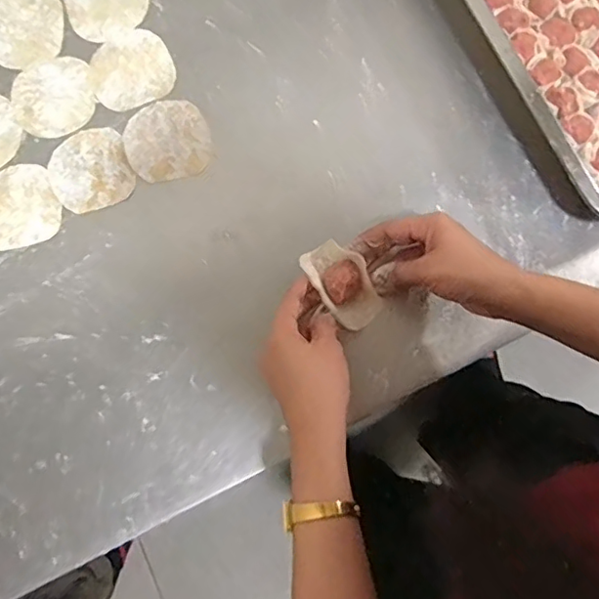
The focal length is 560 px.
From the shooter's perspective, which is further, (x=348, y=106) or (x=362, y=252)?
(x=348, y=106)

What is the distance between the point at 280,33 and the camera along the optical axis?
0.535 m

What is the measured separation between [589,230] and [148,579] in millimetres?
1123

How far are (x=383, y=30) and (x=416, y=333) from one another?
295 mm

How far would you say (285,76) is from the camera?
52.8 cm

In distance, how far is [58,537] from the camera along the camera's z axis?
19.00 inches

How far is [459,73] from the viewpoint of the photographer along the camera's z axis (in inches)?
20.79

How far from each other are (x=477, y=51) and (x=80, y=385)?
0.479 meters

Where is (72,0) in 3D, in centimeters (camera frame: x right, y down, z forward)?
(-22.8, -30.0, 53.3)

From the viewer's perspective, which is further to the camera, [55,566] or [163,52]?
[163,52]

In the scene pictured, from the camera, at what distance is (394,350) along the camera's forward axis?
498 millimetres

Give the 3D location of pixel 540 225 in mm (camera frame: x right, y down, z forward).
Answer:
(216, -68, 512)

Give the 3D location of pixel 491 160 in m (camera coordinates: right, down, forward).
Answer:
(0.176, -0.128, 0.517)

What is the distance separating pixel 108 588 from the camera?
3.912ft

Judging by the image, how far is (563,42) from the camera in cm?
49.8

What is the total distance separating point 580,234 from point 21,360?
512 millimetres

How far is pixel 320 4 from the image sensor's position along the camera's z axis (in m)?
0.542

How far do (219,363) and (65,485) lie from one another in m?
0.165

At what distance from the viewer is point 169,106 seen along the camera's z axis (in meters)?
0.517

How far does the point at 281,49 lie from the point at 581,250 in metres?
0.335

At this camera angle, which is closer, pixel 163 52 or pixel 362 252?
pixel 362 252
